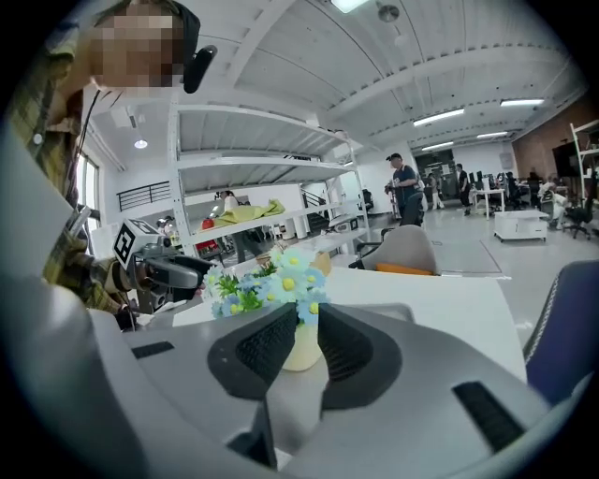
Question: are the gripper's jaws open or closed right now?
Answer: mostly closed, with a small gap

Question: What's the 3D distance the pot at column 301, row 349 to the point at column 299, row 196?
Answer: Roughly 4.39 m in a straight line.

Question: Tell me the distance from the viewpoint to the pot at column 301, row 349.
Answer: 0.16 m.

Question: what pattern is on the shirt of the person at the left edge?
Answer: plaid

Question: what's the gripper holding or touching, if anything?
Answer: seems to be a small pot of flowers

Question: Quick one: depth of the point at column 299, row 196?
Answer: 4.33 m or so.

